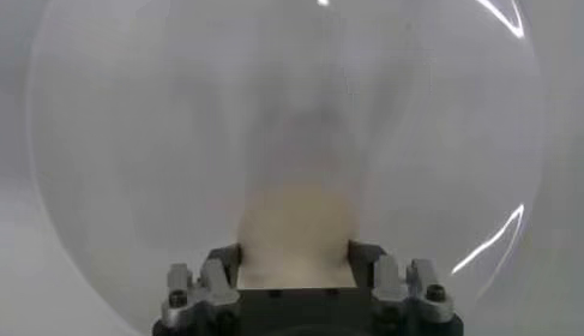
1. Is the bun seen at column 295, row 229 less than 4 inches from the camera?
no
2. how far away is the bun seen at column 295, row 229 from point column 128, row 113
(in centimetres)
12.2 centimetres
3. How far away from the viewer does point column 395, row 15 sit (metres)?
0.264 metres
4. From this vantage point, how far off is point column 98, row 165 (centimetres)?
23.0 centimetres
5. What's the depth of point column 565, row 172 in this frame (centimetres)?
28.8 centimetres
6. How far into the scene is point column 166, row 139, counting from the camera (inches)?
9.5 inches
